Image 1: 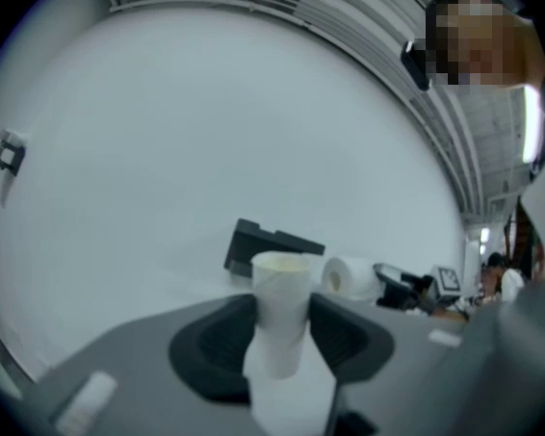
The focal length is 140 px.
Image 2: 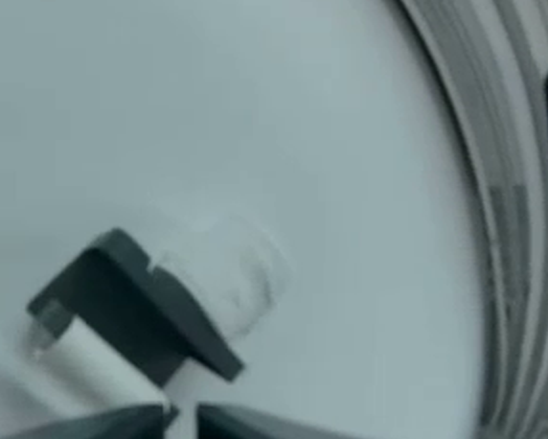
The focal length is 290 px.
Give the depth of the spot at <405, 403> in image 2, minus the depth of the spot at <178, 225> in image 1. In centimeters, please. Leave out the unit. 41.5
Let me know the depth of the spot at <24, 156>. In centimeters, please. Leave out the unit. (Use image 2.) 19.7
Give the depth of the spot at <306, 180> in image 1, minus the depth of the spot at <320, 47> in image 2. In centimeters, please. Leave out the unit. -20.0
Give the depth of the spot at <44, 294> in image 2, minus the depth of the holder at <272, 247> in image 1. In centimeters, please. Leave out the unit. -12.0
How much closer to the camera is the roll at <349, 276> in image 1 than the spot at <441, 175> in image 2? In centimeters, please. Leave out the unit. 75.4
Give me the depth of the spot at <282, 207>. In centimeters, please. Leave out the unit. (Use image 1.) 34.2
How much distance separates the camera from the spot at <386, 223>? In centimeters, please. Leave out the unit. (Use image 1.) 45.5
